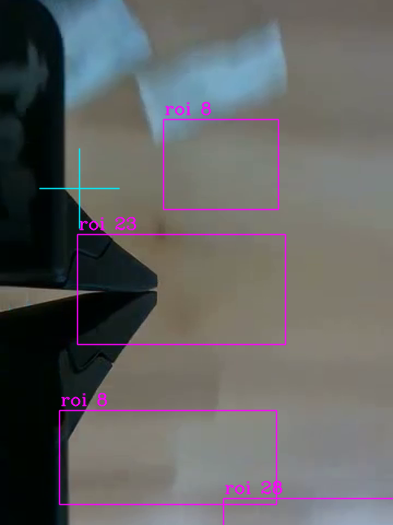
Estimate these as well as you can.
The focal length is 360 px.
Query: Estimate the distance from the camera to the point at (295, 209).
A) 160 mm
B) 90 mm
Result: A
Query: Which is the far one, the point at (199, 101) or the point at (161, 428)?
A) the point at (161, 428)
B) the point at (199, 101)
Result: A
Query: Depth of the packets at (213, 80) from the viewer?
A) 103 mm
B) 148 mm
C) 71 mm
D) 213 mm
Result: B
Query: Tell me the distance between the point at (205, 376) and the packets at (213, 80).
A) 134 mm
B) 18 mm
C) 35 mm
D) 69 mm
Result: A
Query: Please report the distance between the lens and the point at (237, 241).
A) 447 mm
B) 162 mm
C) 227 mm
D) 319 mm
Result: B
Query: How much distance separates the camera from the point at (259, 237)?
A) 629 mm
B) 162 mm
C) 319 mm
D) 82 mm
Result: B
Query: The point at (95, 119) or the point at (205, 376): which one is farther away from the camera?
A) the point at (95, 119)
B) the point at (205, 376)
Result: B
